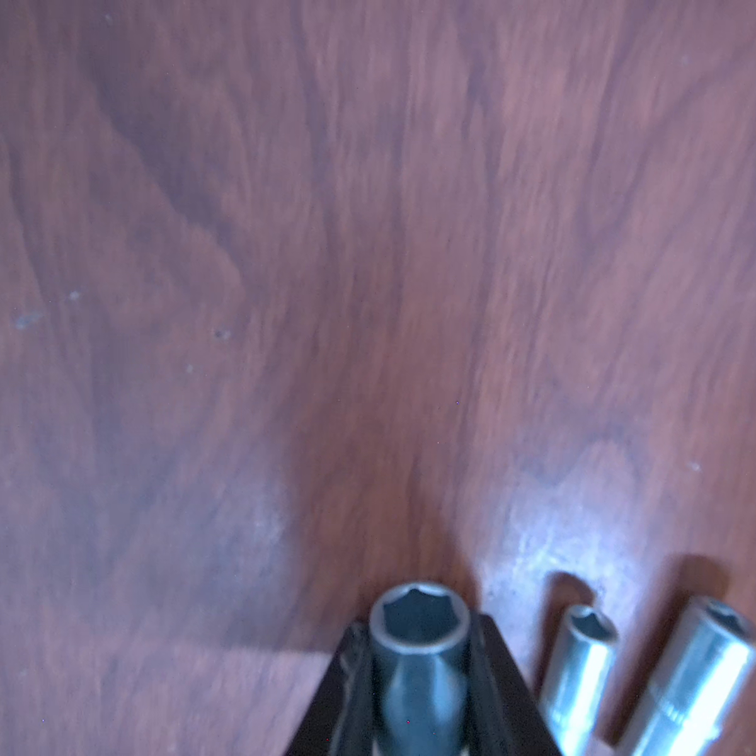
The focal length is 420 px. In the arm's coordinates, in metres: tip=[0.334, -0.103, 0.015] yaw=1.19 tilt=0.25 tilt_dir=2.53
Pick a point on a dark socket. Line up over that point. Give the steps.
Dark socket: at (420, 687)
Spot straight below the gripper: (425, 622)
Gap right in the image: about -0.002 m
Gap up in the image: about 0.002 m
Image right, in the arm's axes = (cos(yaw), sin(yaw)) = (cos(1.19), sin(1.19)) = (0.372, 0.928)
Image up, in the arm's axes = (-sin(yaw), cos(yaw)) = (-0.928, 0.372)
Move = gap right * image right + gap up * image up = -0.002 * (0.372, 0.928) + 0.002 * (-0.928, 0.372) = (-0.003, -0.001) m
Target = tip + move = (0.334, -0.103) + (-0.003, -0.001) = (0.331, -0.104) m
Distance to move = sqrt((-0.003)^2 + (-0.001)^2) = 0.003 m
Already lined up (within 0.02 m)? 0.003 < 0.02, so yes
